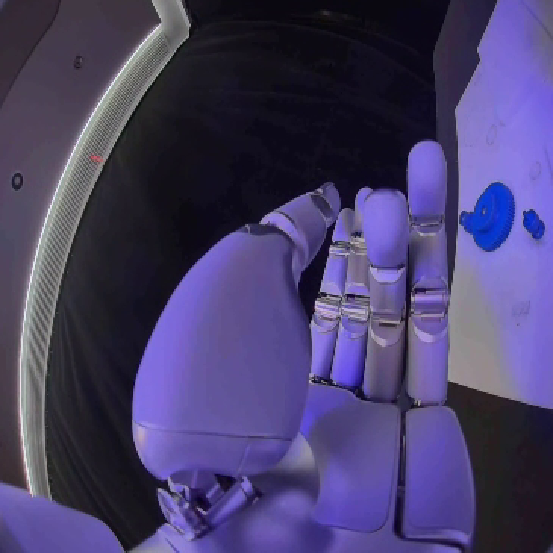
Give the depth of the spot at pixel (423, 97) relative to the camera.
60.4 cm or so.
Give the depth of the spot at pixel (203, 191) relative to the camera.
74.2 cm or so.
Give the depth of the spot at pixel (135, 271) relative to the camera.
76.4 cm or so.
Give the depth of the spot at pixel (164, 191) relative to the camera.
78.8 cm or so.
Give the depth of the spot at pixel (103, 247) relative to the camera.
83.2 cm or so.
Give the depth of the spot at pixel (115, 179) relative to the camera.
89.3 cm or so.
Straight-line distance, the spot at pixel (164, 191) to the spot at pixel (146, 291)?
About 34.0 cm apart.
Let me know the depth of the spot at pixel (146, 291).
74.1 cm, roughly.
